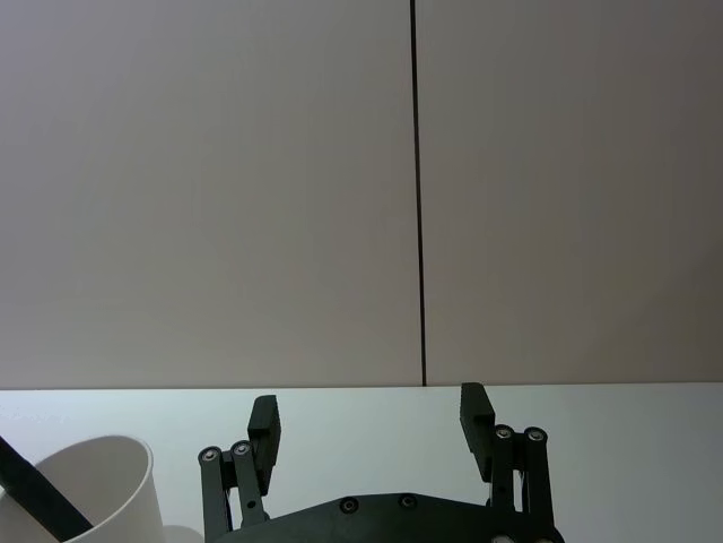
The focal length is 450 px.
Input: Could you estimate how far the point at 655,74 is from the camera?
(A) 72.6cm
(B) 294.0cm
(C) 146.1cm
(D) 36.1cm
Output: (D) 36.1cm
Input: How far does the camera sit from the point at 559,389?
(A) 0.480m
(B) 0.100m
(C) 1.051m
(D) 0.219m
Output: (A) 0.480m
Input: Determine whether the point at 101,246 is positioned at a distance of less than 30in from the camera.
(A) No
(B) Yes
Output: (B) Yes
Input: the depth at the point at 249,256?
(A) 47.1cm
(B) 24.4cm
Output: (A) 47.1cm
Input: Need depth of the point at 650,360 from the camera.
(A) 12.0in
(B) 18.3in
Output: (B) 18.3in
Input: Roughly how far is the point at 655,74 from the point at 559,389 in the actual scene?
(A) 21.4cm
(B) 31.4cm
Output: (B) 31.4cm
